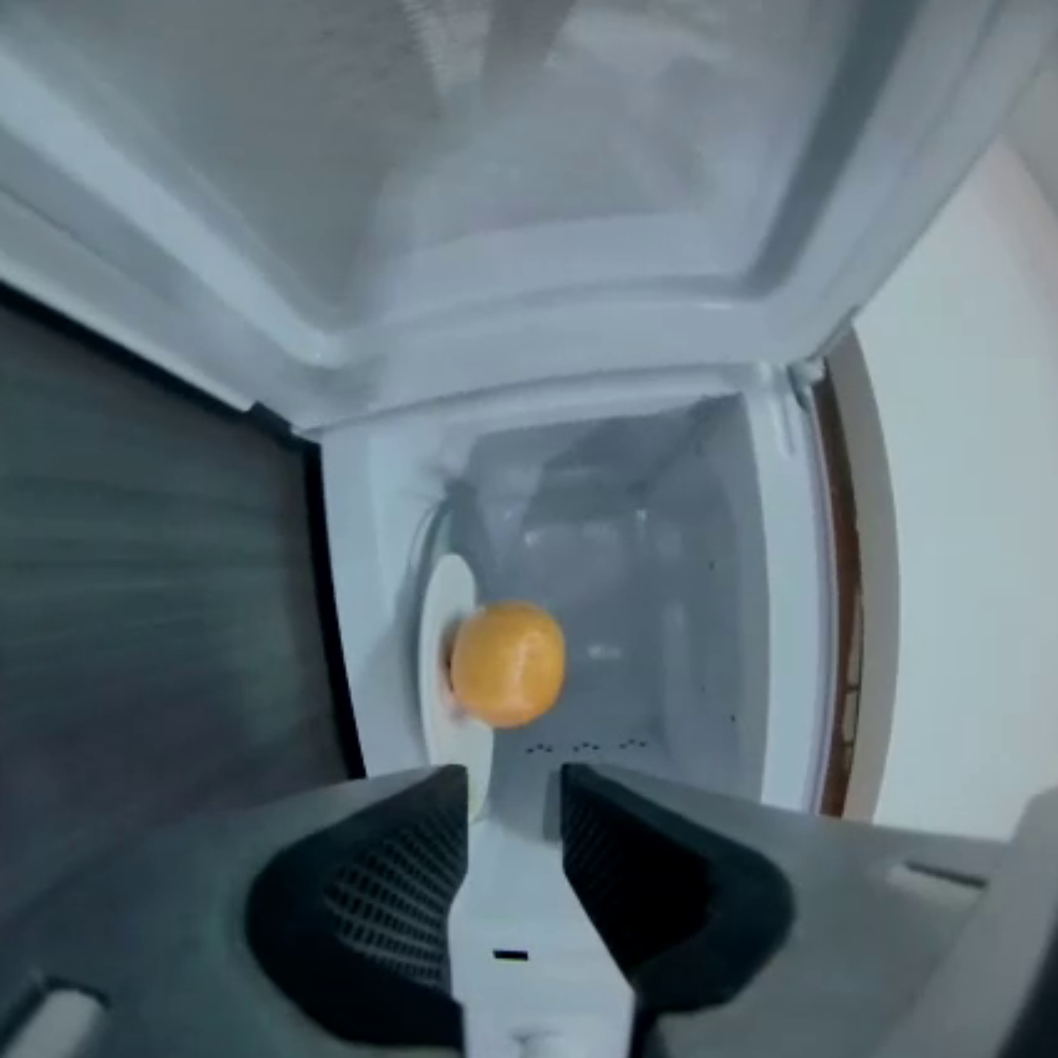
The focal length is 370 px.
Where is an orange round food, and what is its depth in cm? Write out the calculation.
Position in the image: (509, 655)
Edge pixels: (507, 603), (507, 725)
Size in pixels = 725 - 603 = 122 px
Actual size ≈ 6.3 cm
Distance from the camera = focal length · actual size / size in pixels = 370 · 6.3 / 122 = 19.1 cm
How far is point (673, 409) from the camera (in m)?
0.171
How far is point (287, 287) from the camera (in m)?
0.087
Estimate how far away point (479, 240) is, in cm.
8.4
